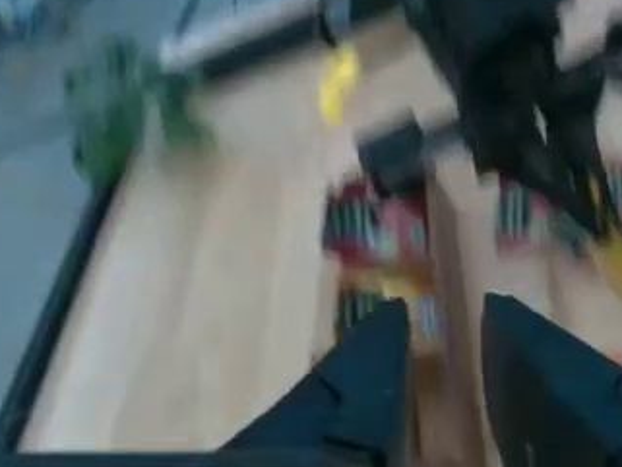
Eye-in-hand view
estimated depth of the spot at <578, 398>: 0.067 m
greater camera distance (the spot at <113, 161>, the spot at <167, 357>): The spot at <113, 161>
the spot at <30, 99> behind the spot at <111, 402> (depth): 2.833 m
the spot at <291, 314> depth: 0.532 m
